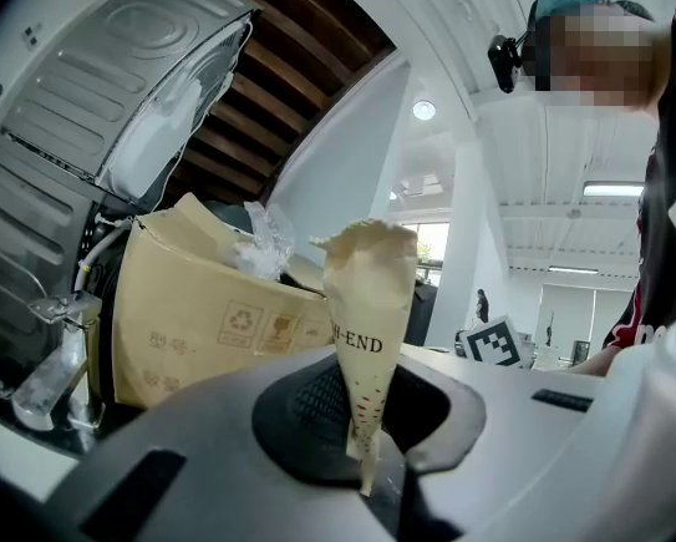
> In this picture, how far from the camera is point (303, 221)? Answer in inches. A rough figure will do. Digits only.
46
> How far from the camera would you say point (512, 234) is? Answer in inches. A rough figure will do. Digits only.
116
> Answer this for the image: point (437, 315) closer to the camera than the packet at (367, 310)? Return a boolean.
false
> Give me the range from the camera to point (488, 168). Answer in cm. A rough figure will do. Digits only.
166
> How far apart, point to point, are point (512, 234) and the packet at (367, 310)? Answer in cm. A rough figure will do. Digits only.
468
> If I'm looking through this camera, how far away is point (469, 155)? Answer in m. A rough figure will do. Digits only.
1.24
